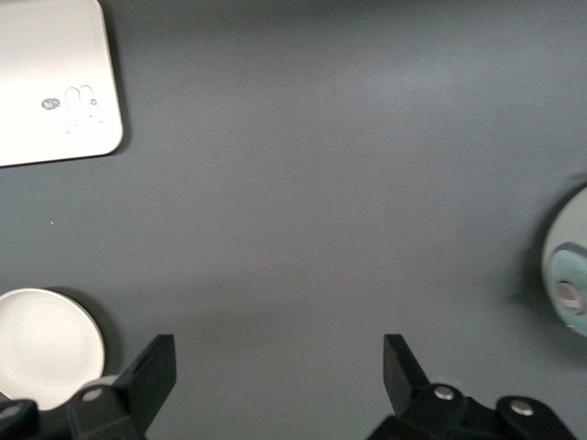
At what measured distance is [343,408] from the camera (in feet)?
1.835

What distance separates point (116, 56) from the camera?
0.493 meters

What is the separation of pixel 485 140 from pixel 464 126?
36 mm

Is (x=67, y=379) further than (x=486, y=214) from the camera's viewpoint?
Yes

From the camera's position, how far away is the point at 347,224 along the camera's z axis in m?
0.513

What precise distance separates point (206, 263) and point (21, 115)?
0.343 metres

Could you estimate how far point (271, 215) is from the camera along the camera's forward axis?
0.517 m

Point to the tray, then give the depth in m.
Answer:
(51, 82), 0.500 m

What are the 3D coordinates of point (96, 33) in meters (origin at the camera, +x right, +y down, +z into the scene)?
(-0.276, -0.261, 0.487)

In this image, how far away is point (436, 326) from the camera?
0.531 meters

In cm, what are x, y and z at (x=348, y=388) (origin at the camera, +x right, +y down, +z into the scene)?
(8.3, 26.2, 55.3)

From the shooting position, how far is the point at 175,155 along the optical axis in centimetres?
51.0

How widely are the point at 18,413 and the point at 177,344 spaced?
0.494m

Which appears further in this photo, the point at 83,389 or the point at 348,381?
the point at 348,381

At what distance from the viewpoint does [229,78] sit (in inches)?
19.28

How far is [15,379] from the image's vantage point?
57.2 cm

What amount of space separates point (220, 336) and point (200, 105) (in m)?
0.347

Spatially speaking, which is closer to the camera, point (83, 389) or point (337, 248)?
point (83, 389)

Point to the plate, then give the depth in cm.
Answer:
(46, 347), 56.3 cm
